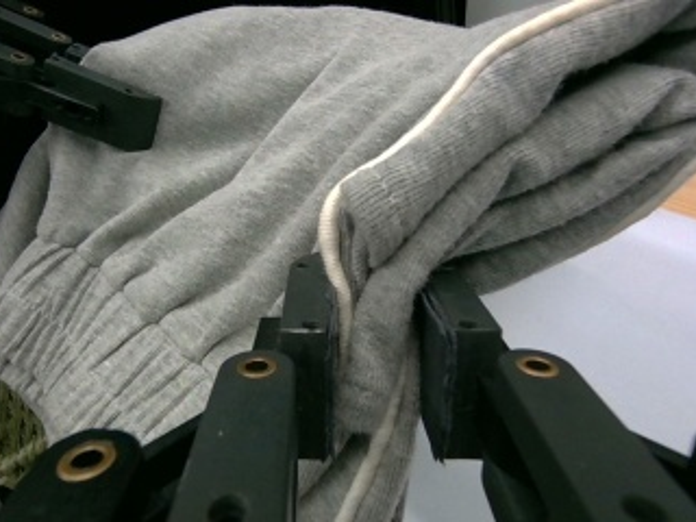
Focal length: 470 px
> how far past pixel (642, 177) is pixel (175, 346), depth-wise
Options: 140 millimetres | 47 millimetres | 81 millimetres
47 millimetres
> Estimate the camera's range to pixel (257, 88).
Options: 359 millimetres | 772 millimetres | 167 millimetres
167 millimetres
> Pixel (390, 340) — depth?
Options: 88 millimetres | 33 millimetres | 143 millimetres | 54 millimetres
88 millimetres
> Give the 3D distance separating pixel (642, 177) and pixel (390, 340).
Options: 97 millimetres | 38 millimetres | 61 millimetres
61 millimetres
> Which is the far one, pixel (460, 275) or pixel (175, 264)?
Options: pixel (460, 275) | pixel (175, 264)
pixel (175, 264)
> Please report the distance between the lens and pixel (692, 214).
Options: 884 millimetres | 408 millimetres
408 millimetres
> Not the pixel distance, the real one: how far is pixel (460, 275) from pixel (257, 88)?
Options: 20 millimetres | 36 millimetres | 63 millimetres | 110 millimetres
110 millimetres
